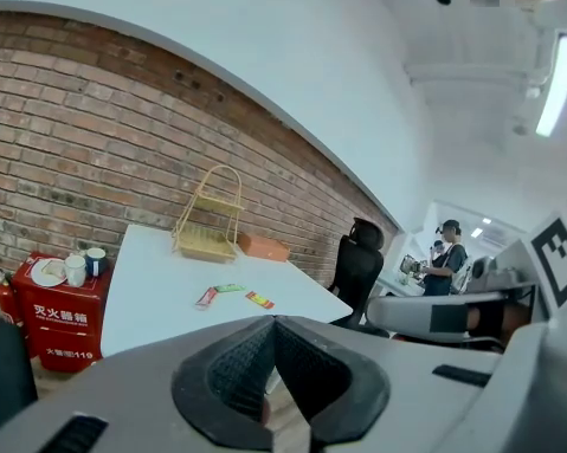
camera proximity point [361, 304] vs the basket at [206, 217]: basket at [206, 217]
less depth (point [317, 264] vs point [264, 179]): point [264, 179]
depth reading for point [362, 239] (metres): 1.155
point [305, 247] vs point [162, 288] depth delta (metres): 0.970
